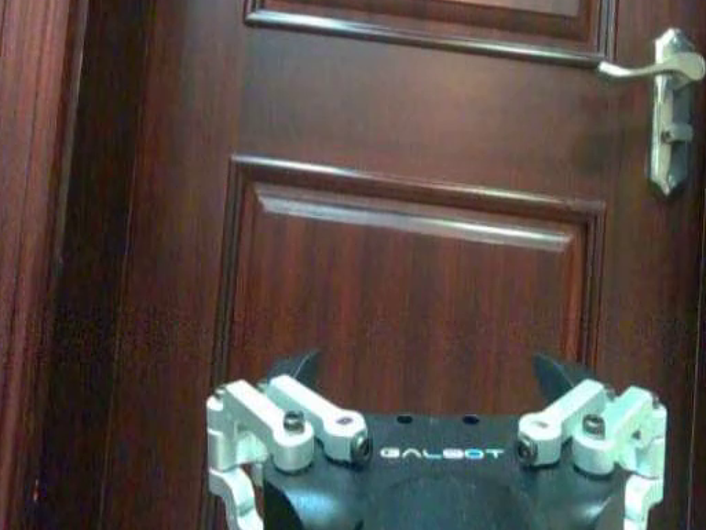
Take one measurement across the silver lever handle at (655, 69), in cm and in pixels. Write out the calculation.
Actual size ~ 11.8 cm
Edge pixels: (597, 69), (705, 69)
Apparent size = 705 - 597 = 108 px
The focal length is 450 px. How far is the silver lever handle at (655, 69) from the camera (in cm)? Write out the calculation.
Distance = focal length * actual size / apparent size = 450 * 11.8 / 108 = 49.2 cm
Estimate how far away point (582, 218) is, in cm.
53.5
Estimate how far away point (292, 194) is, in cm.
53.4
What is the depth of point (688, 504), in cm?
51.5
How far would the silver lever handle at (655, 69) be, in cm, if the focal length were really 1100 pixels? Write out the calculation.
Distance = focal length * actual size / apparent size = 1100 * 11.8 / 108 = 120.2 cm
